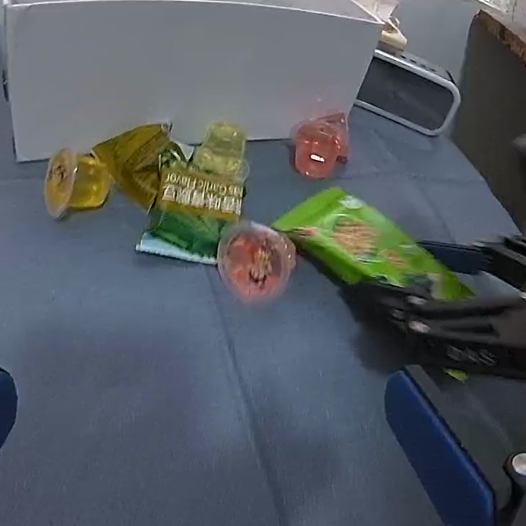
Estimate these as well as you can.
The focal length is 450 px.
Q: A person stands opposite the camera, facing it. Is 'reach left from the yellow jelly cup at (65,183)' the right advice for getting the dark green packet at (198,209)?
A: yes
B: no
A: A
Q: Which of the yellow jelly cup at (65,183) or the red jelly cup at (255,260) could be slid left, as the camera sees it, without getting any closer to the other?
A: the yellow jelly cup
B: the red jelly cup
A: A
